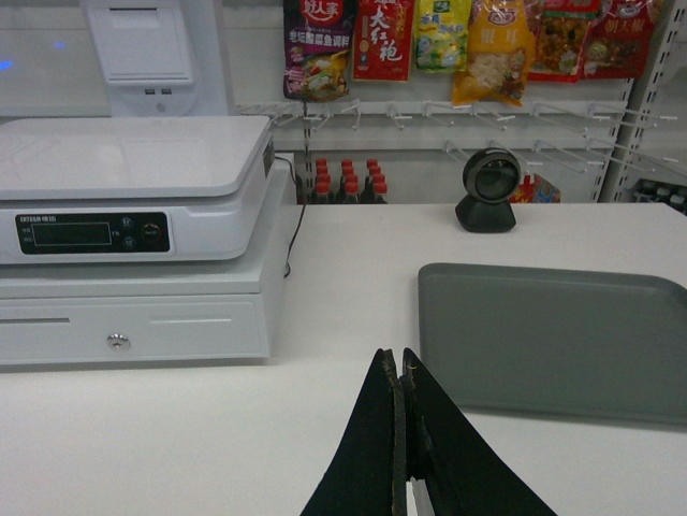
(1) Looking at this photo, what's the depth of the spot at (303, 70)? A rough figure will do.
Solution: It's 1066 mm away.
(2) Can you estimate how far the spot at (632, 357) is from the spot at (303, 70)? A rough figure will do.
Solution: About 941 mm, straight-line.
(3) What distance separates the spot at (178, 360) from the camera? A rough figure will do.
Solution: About 454 mm.
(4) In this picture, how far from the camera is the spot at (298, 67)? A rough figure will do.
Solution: Its depth is about 1066 mm.
